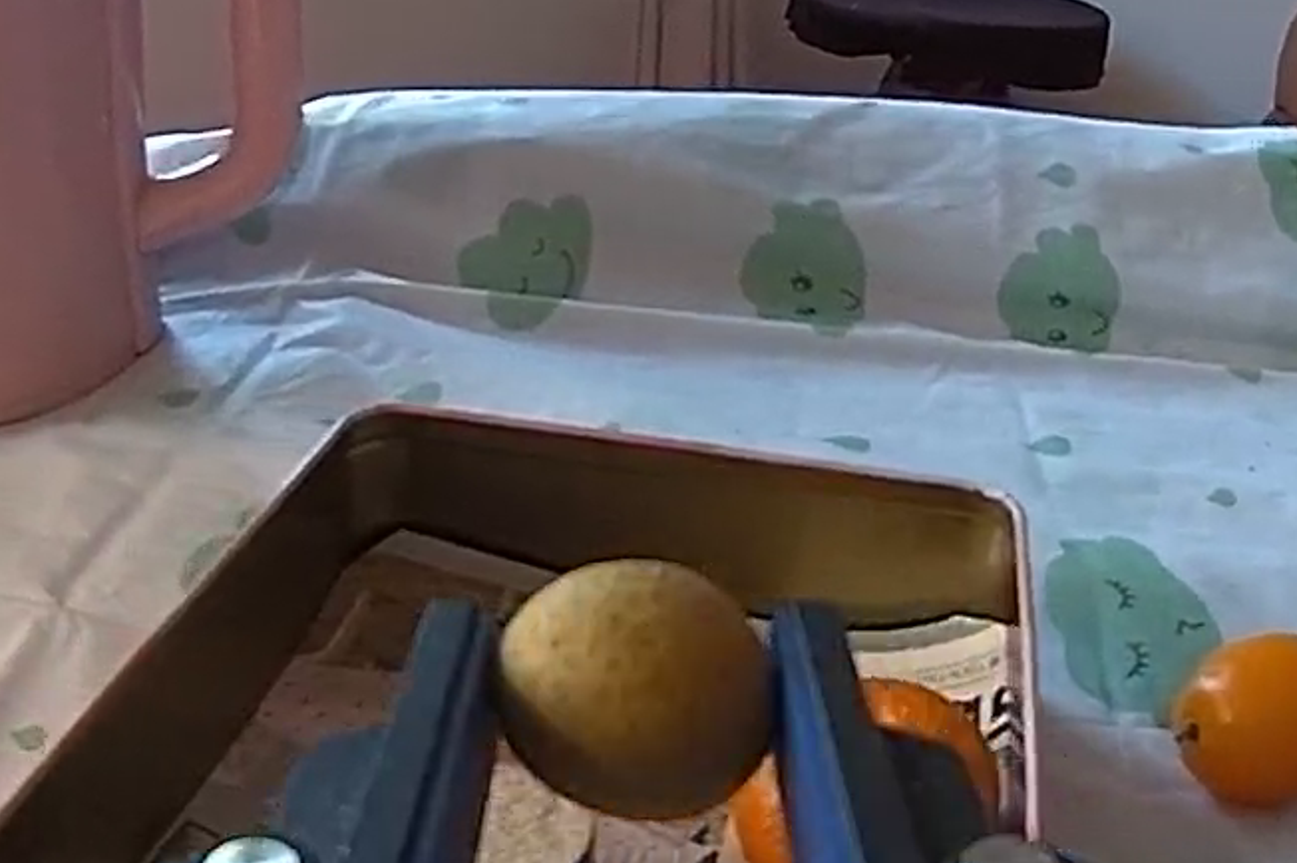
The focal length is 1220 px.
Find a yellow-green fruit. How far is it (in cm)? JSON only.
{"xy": [637, 690], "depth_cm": 10.6}
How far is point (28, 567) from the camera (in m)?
0.278
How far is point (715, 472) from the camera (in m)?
0.261
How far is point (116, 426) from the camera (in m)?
0.346
